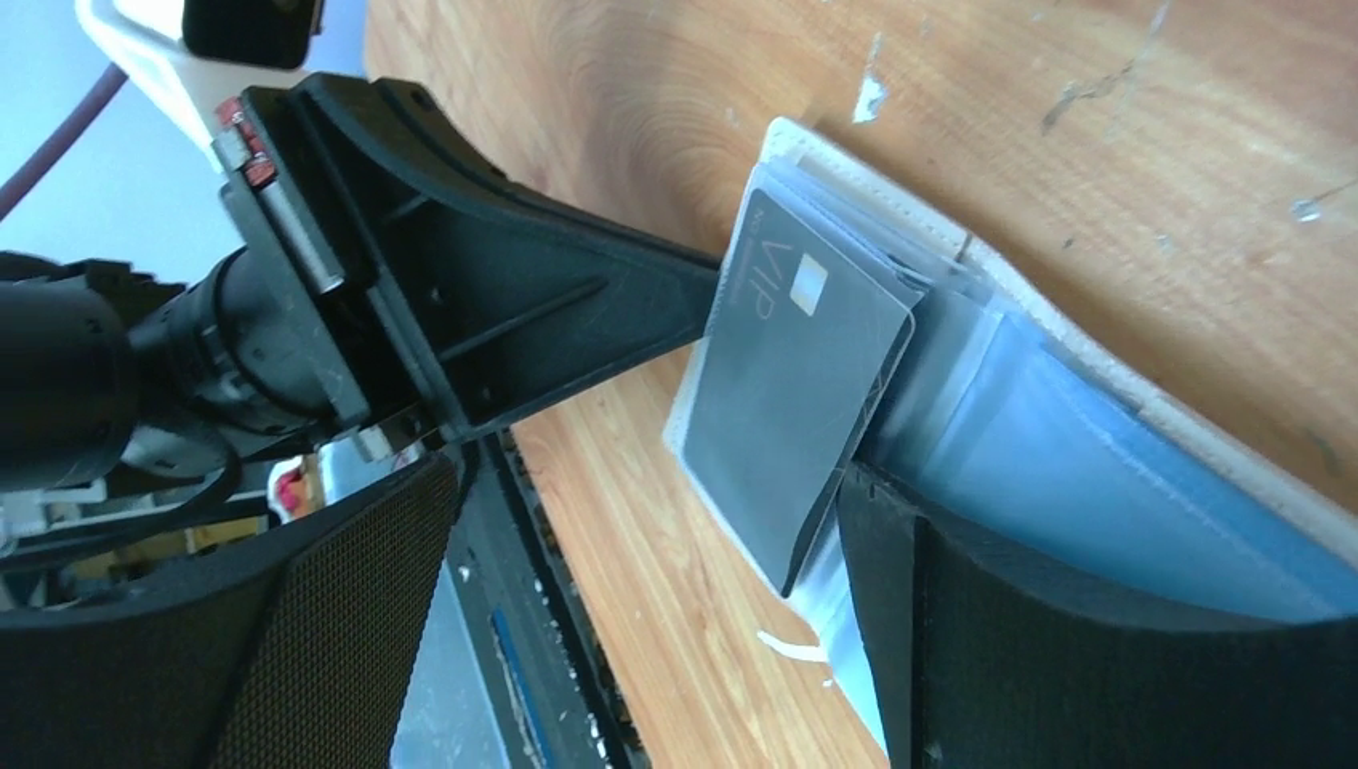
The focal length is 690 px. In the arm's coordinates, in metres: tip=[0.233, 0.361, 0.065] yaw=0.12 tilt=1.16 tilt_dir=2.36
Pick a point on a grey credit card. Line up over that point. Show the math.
Grey credit card: pixel (812, 324)
Going straight down, the gripper lands at: (753, 457)
Gap right in the picture ≈ 0.024 m
Gap up in the picture ≈ 0.031 m
Picture right, in the arm's axes = (cos(yaw), sin(yaw)) = (cos(0.12), sin(0.12)) = (0.993, 0.120)
Picture up, in the arm's axes = (-sin(yaw), cos(yaw)) = (-0.120, 0.993)
Move = gap right * picture right + gap up * picture up = 0.024 * (0.993, 0.120) + 0.031 * (-0.120, 0.993) = (0.020, 0.034) m
Target = tip + move = (0.233, 0.361) + (0.020, 0.034) = (0.253, 0.395) m
Length of the move = sqrt(0.020^2 + 0.034^2) = 0.039 m
Lined up to begin with (within 0.02 m)? 0.039 >= 0.02, so no
